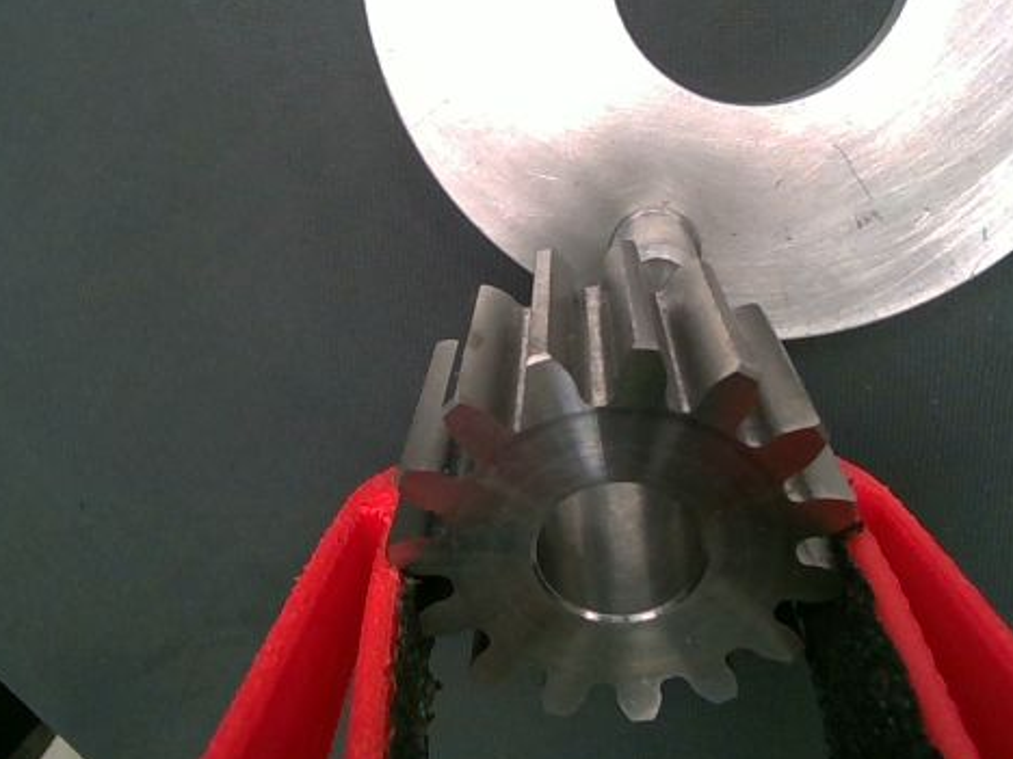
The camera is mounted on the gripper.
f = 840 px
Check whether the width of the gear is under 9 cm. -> yes
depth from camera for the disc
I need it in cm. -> 14.6
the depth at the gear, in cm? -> 7.9
